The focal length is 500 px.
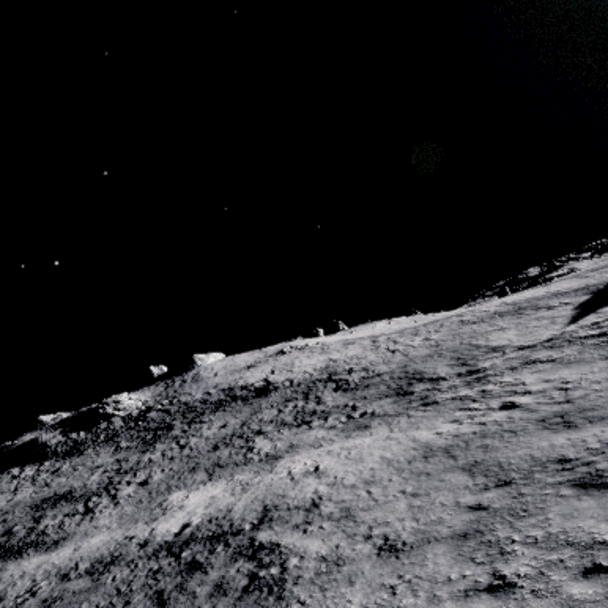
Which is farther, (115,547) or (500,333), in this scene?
(500,333)

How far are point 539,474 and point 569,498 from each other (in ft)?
5.83

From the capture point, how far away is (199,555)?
15.1 m

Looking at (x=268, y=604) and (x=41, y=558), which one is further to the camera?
(x=41, y=558)

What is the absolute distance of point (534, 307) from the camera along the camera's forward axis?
41.1 meters

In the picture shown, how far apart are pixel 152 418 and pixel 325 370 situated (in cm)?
2006

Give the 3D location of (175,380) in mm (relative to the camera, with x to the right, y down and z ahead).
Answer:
(-17054, 10121, 70641)

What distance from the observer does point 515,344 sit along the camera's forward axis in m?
30.6

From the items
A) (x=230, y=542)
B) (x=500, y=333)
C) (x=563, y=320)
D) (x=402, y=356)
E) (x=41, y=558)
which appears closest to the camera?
(x=230, y=542)

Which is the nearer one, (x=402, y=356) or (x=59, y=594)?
(x=59, y=594)

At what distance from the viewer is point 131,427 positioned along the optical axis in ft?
174

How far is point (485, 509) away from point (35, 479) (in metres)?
46.0

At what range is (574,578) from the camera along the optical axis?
264 inches

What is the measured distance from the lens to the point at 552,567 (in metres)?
7.19

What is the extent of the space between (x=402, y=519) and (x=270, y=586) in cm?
314

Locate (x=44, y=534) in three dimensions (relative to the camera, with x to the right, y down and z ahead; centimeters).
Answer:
(-1338, 1191, 2850)

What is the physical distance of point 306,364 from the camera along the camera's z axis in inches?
2106

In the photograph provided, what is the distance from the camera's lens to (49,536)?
27.9m

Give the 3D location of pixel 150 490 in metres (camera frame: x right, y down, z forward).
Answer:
(-8.22, 10.05, 29.15)

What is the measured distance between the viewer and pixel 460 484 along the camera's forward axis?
1239cm

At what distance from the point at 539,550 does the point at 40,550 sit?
2563 cm

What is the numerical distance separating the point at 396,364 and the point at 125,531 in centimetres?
2103

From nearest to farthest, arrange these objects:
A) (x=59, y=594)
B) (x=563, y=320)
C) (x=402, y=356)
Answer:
(x=59, y=594), (x=563, y=320), (x=402, y=356)
